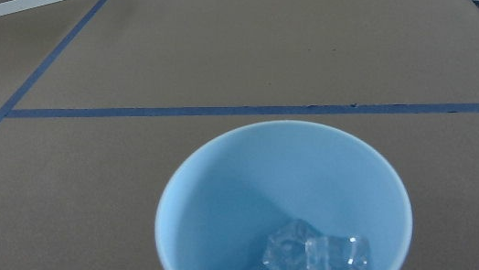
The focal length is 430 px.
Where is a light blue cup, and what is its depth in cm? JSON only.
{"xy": [266, 175], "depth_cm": 17.0}
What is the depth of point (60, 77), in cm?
36.7
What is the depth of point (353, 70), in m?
0.34
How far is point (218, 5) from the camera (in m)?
0.47
